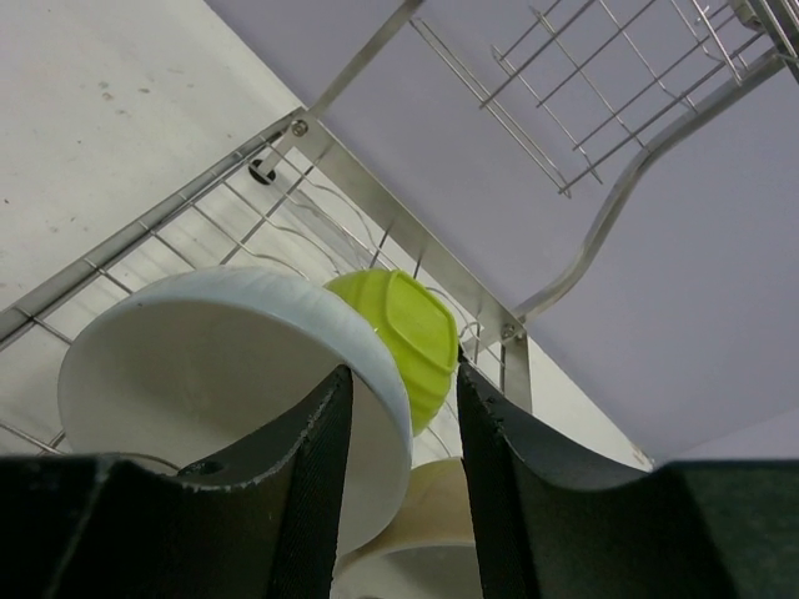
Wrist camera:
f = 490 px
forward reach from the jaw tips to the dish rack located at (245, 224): 21 cm
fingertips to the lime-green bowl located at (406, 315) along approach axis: 10 cm
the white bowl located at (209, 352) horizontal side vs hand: left
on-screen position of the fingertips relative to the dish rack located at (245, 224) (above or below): below
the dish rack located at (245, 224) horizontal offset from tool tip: left 13 cm
